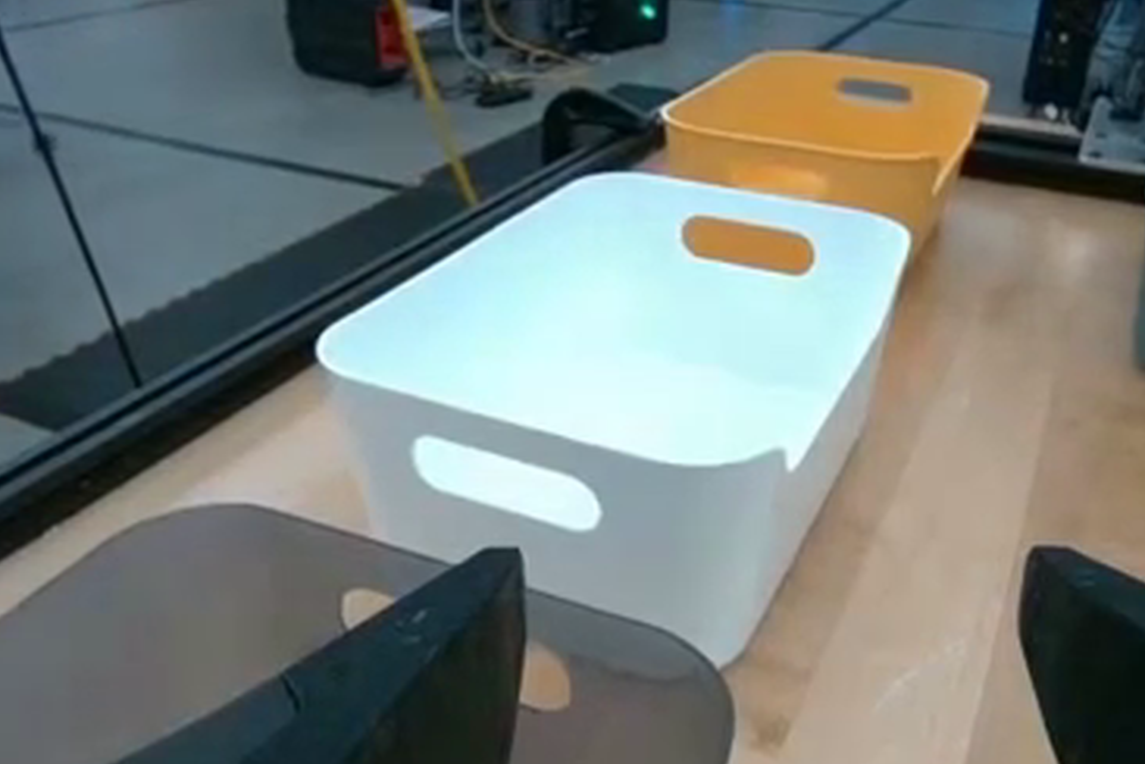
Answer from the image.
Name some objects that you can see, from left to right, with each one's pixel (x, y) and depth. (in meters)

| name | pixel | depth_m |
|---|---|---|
| white plastic bin | [652, 389] | 0.427 |
| orange plastic bin | [890, 139] | 0.634 |

